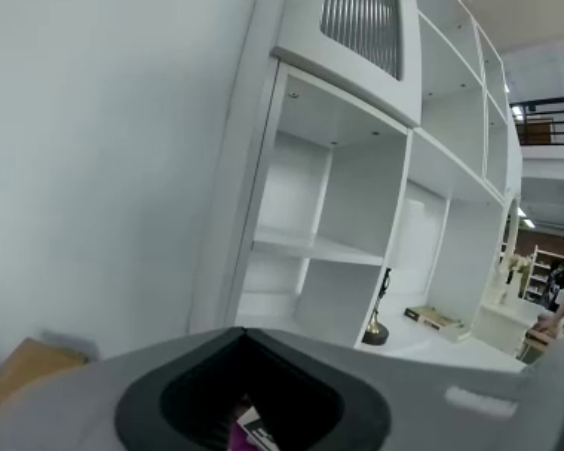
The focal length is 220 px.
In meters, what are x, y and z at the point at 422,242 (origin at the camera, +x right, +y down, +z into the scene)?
(0.570, 0.071, 0.863)

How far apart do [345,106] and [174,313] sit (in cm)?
56.8

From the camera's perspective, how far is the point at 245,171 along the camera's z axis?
265 millimetres

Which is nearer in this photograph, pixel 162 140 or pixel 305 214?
pixel 162 140

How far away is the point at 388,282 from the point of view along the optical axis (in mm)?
591

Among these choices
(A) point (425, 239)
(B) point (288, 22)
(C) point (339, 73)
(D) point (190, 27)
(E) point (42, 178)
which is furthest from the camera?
(A) point (425, 239)

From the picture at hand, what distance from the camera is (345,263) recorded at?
1.583ft

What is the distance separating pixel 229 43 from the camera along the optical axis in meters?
0.430

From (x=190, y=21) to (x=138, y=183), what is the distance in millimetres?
408

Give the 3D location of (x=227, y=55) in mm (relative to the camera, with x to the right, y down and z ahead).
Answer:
(-113, -399, 434)

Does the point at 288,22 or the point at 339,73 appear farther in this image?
the point at 339,73

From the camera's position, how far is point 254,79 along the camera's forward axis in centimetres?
29.2

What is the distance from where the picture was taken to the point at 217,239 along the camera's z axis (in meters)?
0.341

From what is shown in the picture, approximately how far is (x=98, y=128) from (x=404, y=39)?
0.641 meters

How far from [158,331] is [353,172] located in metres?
0.608

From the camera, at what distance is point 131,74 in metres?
0.356

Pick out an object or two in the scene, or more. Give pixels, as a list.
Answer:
- purple cloth [245,439]

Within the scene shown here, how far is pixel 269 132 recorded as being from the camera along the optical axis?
269mm
